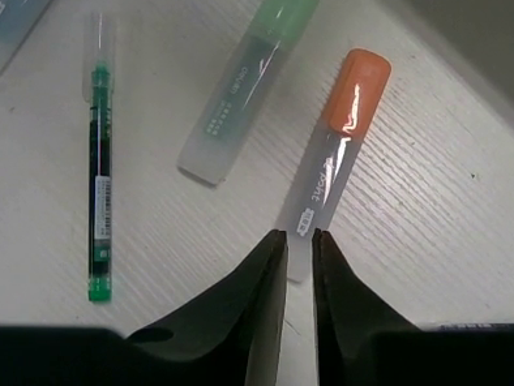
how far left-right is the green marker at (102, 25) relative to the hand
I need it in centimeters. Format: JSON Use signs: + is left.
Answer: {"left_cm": 10.6}
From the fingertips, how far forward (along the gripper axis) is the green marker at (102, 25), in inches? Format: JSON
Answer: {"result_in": 5.6}
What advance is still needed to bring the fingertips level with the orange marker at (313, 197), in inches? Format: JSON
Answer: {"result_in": 2.6}
